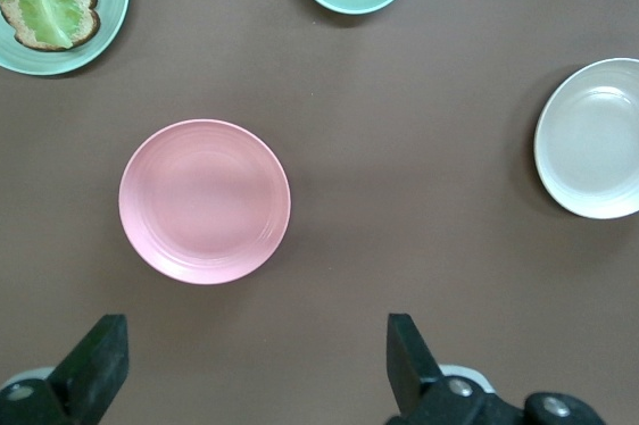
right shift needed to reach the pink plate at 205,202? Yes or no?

No.

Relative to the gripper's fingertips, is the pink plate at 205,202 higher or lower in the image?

Higher.

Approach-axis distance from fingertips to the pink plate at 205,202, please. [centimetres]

~37.2 centimetres.

